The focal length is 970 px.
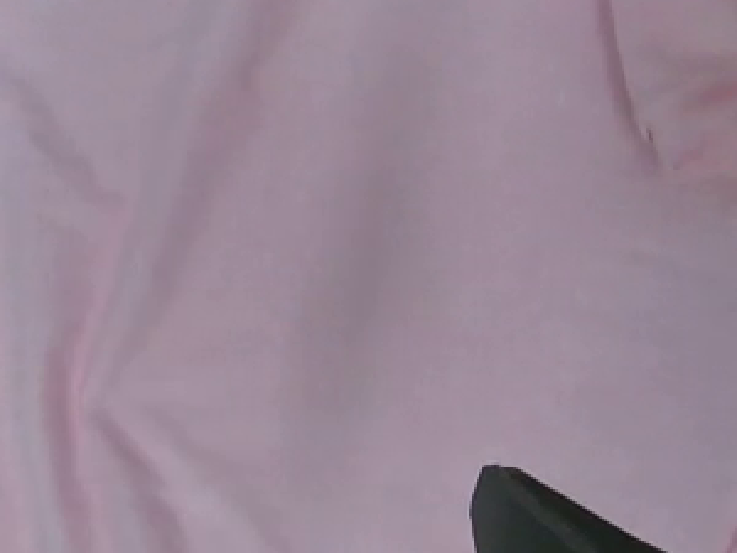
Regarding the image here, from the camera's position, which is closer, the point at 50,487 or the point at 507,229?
the point at 507,229

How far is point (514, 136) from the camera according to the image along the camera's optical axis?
0.328 meters

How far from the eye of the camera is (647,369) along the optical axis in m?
0.322

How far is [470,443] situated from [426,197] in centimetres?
8.4

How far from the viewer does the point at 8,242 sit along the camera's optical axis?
1.168ft

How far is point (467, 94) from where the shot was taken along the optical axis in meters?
0.330

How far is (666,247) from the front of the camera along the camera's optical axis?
12.64 inches

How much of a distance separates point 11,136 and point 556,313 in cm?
20.8

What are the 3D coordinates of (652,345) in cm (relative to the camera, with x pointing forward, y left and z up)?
(32.2, -9.0, -2.3)

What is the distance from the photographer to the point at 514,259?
1.077 ft

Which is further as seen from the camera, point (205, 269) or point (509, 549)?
point (205, 269)

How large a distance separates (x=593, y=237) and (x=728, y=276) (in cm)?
4.2

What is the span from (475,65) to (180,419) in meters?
0.159

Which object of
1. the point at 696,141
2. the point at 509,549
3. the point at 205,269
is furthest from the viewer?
the point at 205,269

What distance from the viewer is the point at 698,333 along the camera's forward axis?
320 mm

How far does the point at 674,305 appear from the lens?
321 millimetres

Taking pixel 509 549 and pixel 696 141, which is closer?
pixel 509 549

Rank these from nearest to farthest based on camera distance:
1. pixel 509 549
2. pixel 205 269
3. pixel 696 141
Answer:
1. pixel 509 549
2. pixel 696 141
3. pixel 205 269

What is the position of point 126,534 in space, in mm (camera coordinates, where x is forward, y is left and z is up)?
(351, 92, -98)

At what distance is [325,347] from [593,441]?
0.309ft

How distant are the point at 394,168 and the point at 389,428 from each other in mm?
89

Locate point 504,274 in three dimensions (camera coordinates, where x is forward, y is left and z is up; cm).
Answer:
(32.9, -4.4, 0.0)

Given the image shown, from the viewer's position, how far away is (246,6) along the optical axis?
339 millimetres
